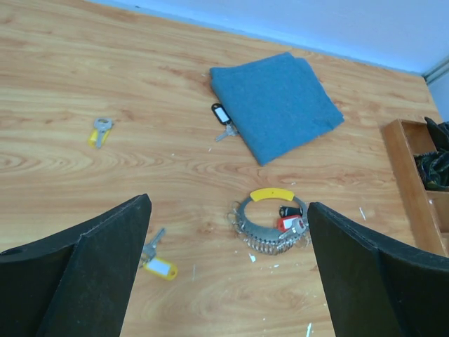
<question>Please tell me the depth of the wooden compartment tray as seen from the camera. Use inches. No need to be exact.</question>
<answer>21 inches</answer>
